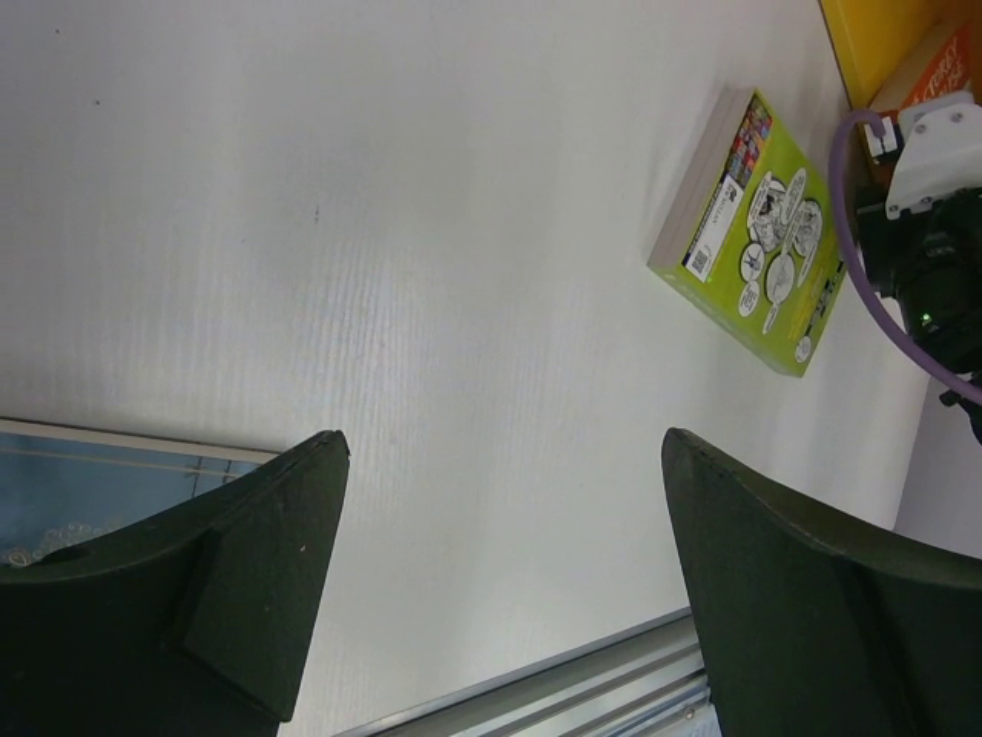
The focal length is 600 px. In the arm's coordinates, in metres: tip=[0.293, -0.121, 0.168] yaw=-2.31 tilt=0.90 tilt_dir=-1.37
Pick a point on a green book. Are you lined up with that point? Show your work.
Green book: at (744, 246)
Where the gripper would land if lowered vertically: (306, 361)
Offset right in the image: about 0.292 m
Offset up in the image: about 0.051 m
Image right, in the arm's axes = (cos(yaw), sin(yaw)) = (cos(-2.31), sin(-2.31)) = (-0.674, -0.739)
Image up, in the arm's axes = (-sin(yaw), cos(yaw)) = (0.739, -0.674)
Move = offset right * image right + offset up * image up = 0.292 * (-0.674, -0.739) + 0.051 * (0.739, -0.674) = (-0.159, -0.250) m
Target = tip + move = (0.293, -0.121) + (-0.159, -0.250) = (0.134, -0.371) m
Distance to move = sqrt((-0.159)^2 + (-0.250)^2) = 0.296 m
Lined up (within 0.02 m)? 0.296 >= 0.02, so no
